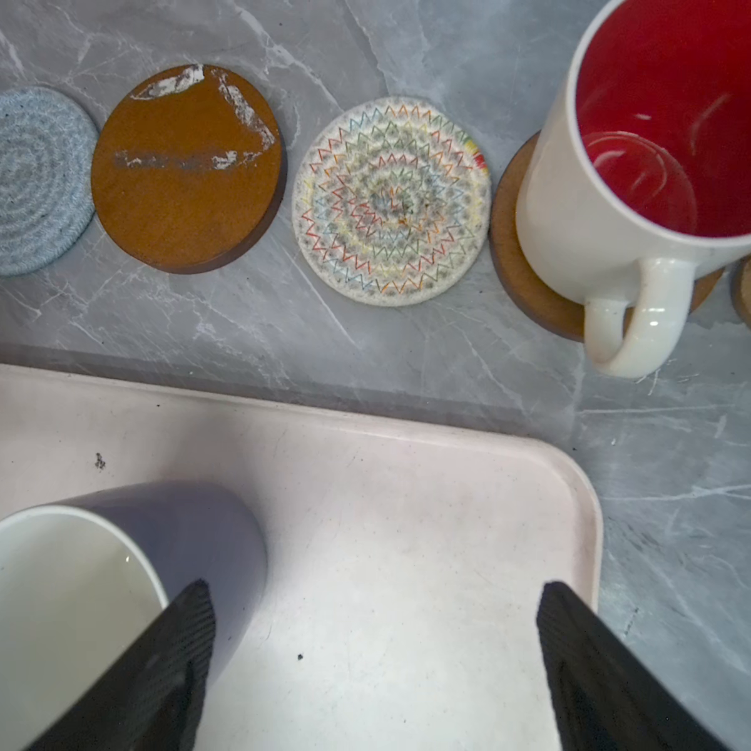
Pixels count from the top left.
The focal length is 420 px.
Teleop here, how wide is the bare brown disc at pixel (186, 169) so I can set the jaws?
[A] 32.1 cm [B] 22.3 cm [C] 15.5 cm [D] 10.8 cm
D

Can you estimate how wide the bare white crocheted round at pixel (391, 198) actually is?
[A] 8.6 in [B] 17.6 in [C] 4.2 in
C

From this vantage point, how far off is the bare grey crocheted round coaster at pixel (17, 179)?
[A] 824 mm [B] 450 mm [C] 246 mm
C

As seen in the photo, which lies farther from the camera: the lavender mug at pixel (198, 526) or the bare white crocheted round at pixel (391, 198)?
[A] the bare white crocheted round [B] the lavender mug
A

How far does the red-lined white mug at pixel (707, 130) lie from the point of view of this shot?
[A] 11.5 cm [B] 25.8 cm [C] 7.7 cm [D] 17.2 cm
D

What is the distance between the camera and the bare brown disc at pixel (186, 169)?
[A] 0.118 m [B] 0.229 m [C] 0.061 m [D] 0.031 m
B

